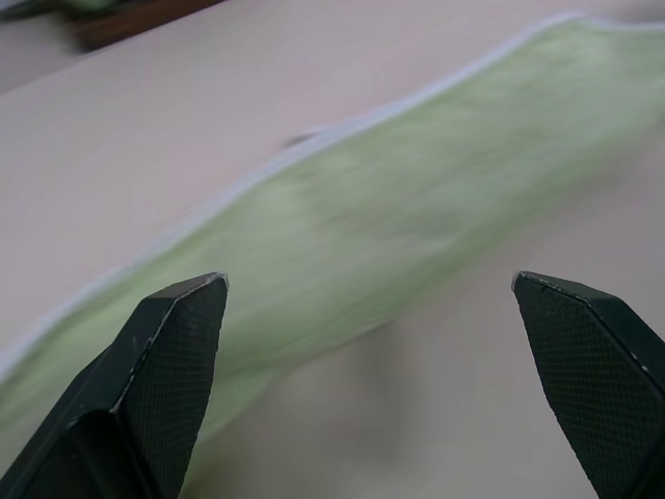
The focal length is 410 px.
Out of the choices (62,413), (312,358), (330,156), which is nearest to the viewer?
(62,413)

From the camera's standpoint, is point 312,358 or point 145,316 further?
point 312,358

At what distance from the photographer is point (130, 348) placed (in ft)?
0.20

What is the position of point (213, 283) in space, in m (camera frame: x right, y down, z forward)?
(-0.027, 0.007, 0.094)

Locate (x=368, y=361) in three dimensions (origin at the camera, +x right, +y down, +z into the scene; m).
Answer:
(0.014, 0.043, 0.159)

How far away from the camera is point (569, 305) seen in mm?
78

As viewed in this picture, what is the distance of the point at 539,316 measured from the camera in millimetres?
91

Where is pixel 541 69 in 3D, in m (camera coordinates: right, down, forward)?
(0.137, -0.120, 0.267)

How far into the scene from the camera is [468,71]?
0.906 feet

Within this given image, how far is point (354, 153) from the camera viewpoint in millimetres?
236

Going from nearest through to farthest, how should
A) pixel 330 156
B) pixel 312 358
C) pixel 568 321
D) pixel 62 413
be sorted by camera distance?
pixel 62 413
pixel 568 321
pixel 312 358
pixel 330 156

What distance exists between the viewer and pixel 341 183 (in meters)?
0.22

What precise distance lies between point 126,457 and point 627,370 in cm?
7.6

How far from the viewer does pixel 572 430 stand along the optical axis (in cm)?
7.8

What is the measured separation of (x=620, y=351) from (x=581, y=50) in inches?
11.38

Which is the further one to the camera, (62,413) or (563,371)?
(563,371)

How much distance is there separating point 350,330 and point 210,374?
0.286ft

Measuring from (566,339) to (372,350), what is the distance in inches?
3.53

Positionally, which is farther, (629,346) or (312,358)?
(312,358)

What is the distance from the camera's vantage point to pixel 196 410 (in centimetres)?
7.8

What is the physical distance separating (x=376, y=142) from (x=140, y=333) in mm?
197

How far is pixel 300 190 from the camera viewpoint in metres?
0.22
